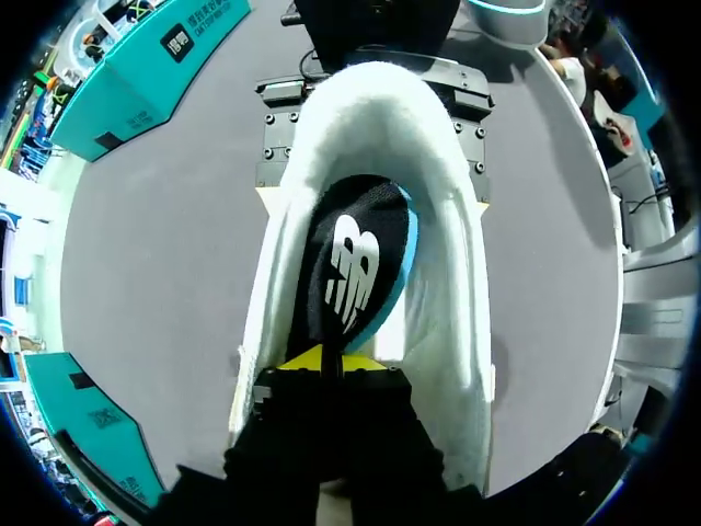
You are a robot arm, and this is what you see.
The distance separating the surface at (284, 196) and the surface at (177, 336) is roughly 0.176 m.
The black insole seen at (356, 269) has a depth from the camera of 0.109 m.
The picture puts the surface at (509, 260) at a depth of 0.148 m.
The surface at (332, 307) sits 0.112 m from the camera.
From the black insole seen at (356, 269) to the surface at (509, 260) it is 0.130 m.
